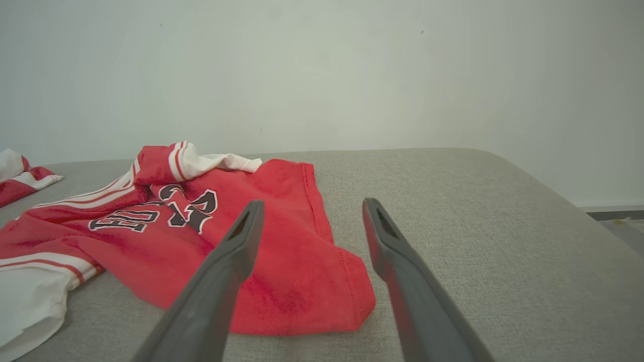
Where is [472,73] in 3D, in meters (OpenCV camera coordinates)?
(0.349, -0.297, 0.570)

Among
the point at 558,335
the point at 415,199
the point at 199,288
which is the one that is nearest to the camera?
the point at 199,288

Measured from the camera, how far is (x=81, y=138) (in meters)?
0.667

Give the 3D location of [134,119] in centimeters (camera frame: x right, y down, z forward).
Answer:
(-50.5, -21.2, 64.0)

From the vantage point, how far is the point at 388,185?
344mm

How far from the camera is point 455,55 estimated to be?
0.553 metres

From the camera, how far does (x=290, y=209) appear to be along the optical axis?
270 millimetres

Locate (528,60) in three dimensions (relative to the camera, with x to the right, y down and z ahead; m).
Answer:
(0.473, -0.323, 0.551)

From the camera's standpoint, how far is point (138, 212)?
29.4 cm

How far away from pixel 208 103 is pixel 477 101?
671mm

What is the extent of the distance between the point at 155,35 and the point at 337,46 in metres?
0.418

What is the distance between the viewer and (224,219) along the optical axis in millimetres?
260

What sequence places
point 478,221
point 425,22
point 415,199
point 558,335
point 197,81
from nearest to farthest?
point 558,335 → point 478,221 → point 415,199 → point 425,22 → point 197,81

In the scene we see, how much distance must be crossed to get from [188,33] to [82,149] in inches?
18.63

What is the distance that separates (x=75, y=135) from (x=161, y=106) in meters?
0.292

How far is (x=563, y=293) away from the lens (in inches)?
7.81

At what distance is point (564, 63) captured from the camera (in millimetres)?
549

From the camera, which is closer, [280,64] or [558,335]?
[558,335]

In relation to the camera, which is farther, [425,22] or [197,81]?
[197,81]

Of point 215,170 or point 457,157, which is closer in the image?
point 215,170

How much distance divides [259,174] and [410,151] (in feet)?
0.973

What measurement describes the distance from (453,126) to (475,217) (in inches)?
17.26

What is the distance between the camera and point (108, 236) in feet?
0.793
